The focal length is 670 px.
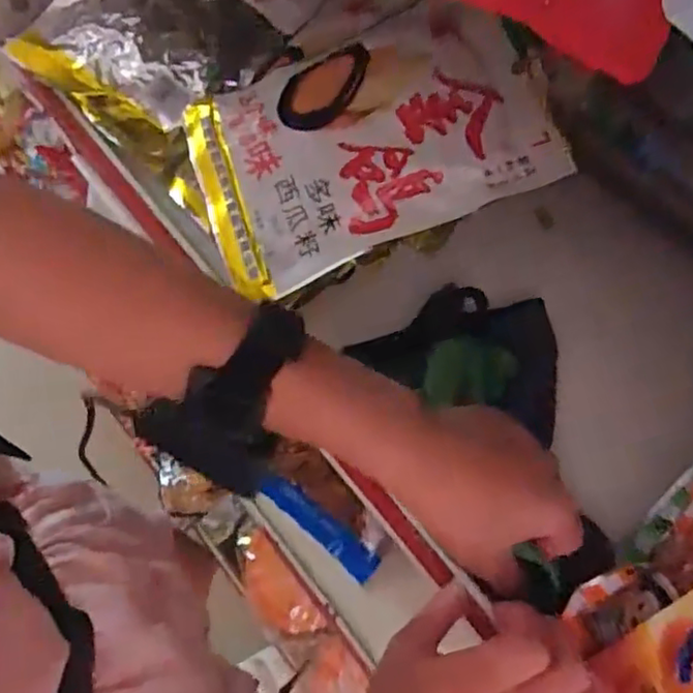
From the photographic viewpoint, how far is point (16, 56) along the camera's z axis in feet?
1.753

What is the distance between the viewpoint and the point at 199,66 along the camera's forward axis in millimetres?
505

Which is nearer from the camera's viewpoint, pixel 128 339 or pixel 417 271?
pixel 128 339

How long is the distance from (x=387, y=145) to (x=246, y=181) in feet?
0.324

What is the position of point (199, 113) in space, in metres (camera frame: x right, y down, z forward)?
(-0.109, -0.172, 0.486)

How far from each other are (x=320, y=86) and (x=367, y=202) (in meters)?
0.093

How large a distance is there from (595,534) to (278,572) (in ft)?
1.865

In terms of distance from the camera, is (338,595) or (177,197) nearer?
(177,197)

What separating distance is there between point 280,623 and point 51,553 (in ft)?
1.851

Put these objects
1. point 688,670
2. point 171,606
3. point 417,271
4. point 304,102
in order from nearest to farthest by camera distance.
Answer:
point 688,670 < point 171,606 < point 304,102 < point 417,271

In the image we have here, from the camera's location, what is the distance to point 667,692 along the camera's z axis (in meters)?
0.335

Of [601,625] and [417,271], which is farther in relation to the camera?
[417,271]

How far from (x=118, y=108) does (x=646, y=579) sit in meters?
0.477

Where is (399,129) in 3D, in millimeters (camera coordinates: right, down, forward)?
(35, -143, 436)

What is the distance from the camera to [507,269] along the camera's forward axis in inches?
20.28

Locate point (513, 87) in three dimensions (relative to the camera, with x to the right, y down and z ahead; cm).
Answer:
(11.1, -17.3, 43.8)

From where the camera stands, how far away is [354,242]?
42.8cm

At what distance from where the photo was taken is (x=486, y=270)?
0.516 m

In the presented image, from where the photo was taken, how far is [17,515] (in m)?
0.379

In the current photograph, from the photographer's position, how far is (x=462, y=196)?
416 millimetres

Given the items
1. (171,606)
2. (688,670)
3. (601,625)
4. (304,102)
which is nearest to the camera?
(688,670)

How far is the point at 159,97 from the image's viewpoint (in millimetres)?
502

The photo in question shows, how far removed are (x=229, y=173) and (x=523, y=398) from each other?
252 mm
